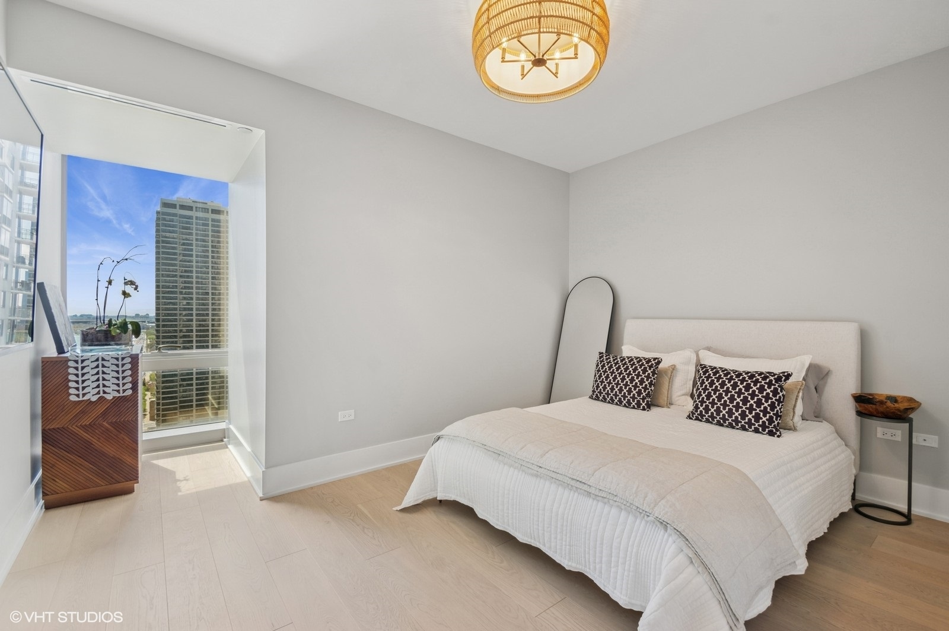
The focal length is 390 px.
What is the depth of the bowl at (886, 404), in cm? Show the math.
Endpoints: (853, 399), (920, 405)
True span ≈ 41.0 cm
Apparent span = √((920 − 853)² + (405 − 399)²) = 67 px
Depth = focal length × true span ÷ apparent span = 390 × 41.0 ÷ 67 = 238.7 cm
